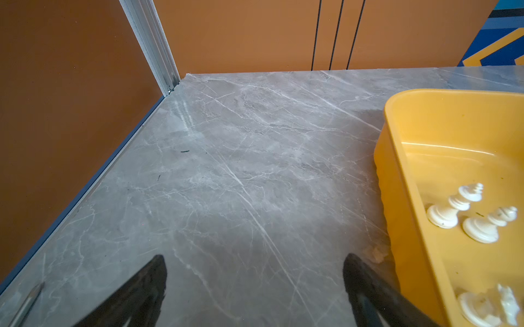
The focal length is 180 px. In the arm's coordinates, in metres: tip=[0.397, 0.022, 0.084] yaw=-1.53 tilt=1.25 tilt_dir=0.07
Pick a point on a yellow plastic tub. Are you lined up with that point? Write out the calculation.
Yellow plastic tub: pixel (452, 138)
Spot straight below the gripper: (260, 297)
Error right in the image ≈ 0.223 m
Error up in the image ≈ 0.132 m
Image right, in the arm's axes = (cos(yaw), sin(yaw)) = (cos(-1.53), sin(-1.53)) = (0.041, -0.999)
Image up, in the arm's axes = (-sin(yaw), cos(yaw)) = (0.999, 0.041)
Move = error right × image right + error up × image up = 0.223 × (0.041, -0.999) + 0.132 × (0.999, 0.041) = (0.141, -0.217) m
Target = tip + move = (0.397, 0.022) + (0.141, -0.217) = (0.538, -0.195) m
Distance to move = √(0.141² + (-0.217)²) = 0.259 m
Lined up (within 0.02 m)? 0.259 ≥ 0.02, so no
